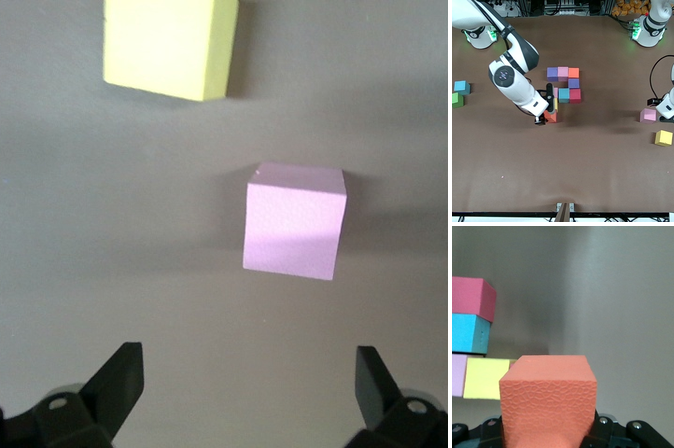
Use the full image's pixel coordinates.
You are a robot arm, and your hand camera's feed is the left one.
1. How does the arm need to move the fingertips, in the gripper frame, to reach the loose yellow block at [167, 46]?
0.047 m left; 0.158 m up; 0.047 m forward
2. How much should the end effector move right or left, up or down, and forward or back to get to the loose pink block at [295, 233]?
0.024 m right; 0.053 m up; 0.069 m forward
